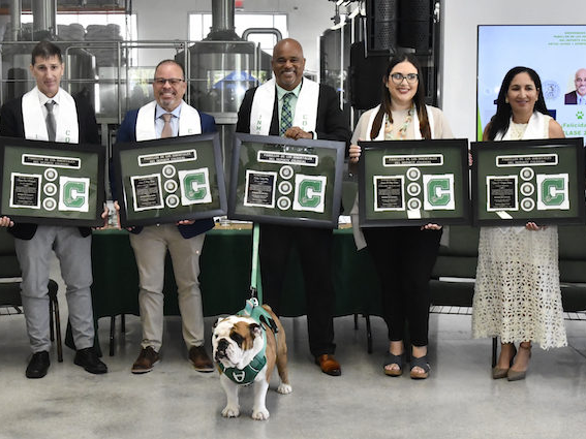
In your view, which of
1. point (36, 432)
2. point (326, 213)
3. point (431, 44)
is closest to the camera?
point (36, 432)

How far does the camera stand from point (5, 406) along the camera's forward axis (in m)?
3.25

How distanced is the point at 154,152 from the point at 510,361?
2120 millimetres

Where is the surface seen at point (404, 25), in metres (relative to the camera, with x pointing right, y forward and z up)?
(0.93, 5.93, 1.61)

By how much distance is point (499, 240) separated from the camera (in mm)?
3521

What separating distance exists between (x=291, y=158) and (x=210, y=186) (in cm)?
43

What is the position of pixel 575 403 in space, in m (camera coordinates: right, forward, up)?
(1.31, 3.32, -0.85)

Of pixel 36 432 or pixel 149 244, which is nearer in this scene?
pixel 36 432

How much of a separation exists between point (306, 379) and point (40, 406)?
1276 mm

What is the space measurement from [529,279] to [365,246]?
82 cm

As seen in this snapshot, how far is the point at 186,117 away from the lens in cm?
370

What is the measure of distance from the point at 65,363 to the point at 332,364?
146 centimetres

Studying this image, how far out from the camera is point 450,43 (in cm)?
716

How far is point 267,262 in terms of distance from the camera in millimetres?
3668

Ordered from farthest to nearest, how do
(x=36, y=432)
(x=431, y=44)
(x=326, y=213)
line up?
1. (x=431, y=44)
2. (x=326, y=213)
3. (x=36, y=432)

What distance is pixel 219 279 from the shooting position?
416 centimetres

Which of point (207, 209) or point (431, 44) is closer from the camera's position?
point (207, 209)

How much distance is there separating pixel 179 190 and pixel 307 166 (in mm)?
647

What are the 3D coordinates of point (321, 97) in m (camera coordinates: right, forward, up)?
(0.15, 3.62, 0.62)

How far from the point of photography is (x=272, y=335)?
306 cm

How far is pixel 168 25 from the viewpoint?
1516 centimetres

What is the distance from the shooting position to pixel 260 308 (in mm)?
3097

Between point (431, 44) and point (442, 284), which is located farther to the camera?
point (431, 44)
